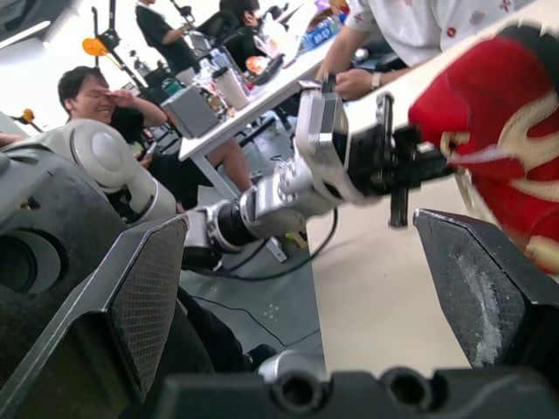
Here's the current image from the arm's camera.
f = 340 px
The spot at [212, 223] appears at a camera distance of 41 centimetres.
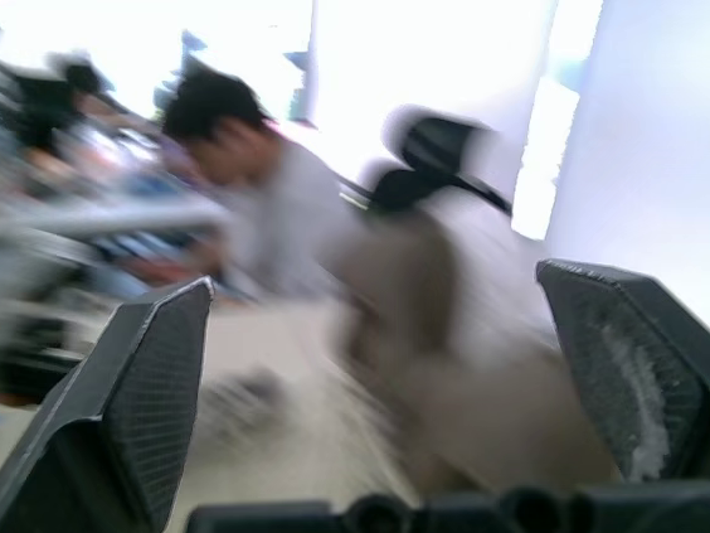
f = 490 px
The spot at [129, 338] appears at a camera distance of 7 centimetres.
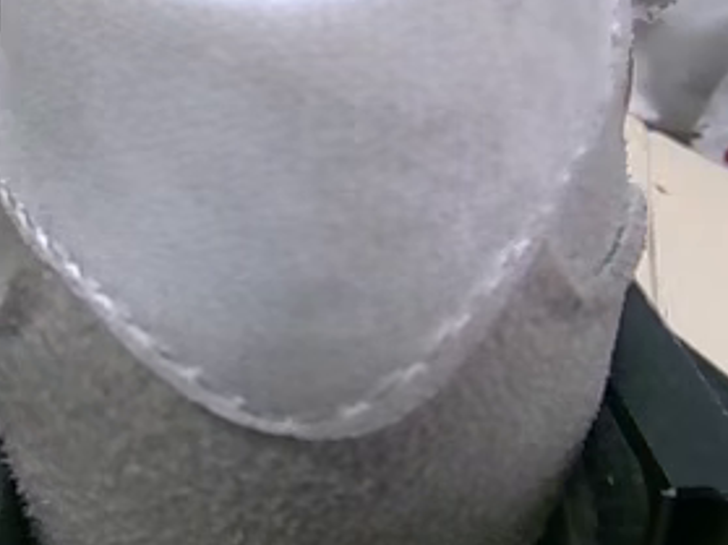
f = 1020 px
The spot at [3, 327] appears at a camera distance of 6 centimetres.
